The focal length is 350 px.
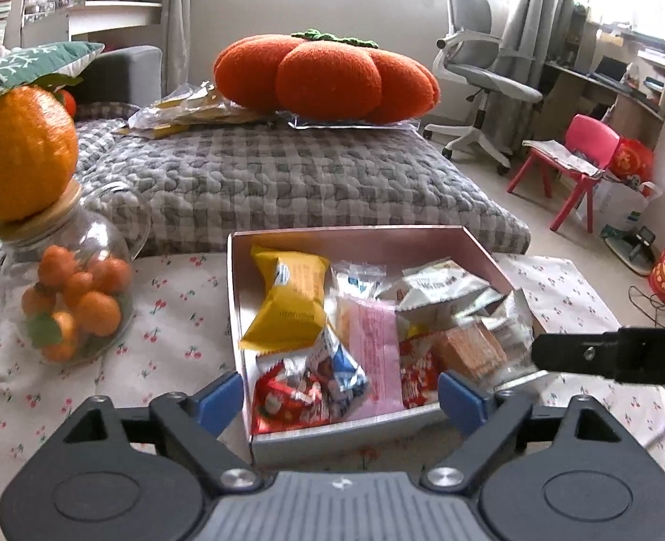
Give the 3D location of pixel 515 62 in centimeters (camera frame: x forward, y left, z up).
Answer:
(162.9, -108.2, 127.3)

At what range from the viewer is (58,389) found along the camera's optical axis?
0.686 feet

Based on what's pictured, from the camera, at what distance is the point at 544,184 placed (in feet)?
4.940

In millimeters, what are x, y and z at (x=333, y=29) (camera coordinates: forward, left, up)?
(1703, 0, 1417)

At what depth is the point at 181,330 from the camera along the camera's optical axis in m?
0.275

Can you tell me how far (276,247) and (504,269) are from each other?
0.272 meters

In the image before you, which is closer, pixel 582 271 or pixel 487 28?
pixel 582 271

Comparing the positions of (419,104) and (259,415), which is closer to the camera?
(259,415)

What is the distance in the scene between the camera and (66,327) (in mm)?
222

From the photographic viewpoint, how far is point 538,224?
4.134 ft

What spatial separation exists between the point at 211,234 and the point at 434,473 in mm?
335

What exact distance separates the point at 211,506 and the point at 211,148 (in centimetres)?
41.4

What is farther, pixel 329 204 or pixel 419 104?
pixel 419 104

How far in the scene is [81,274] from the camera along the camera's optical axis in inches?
9.61

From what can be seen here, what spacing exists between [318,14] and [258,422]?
7.010ft

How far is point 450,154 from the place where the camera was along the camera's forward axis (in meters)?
1.658

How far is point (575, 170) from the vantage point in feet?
3.688

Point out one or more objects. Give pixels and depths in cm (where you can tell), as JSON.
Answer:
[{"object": "pink box", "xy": [250, 303]}, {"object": "yellow packet", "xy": [290, 299], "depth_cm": 25.1}, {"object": "cherry-print cloth", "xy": [165, 332], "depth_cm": 27.1}]
